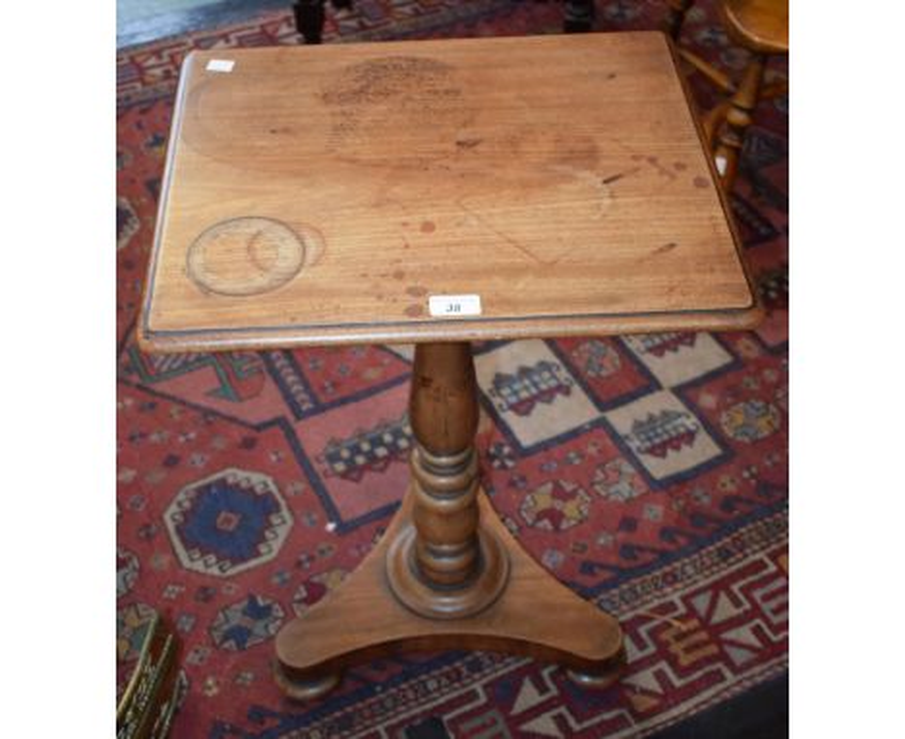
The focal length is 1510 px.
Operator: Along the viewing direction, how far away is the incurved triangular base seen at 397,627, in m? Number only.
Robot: 1.998
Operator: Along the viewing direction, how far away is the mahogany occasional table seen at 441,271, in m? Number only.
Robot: 1.502
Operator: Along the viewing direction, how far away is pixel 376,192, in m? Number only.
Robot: 1.566
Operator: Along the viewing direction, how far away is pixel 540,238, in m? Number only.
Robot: 1.530
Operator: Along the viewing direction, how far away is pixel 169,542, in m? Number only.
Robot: 2.183
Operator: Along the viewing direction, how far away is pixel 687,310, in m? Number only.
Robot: 1.480
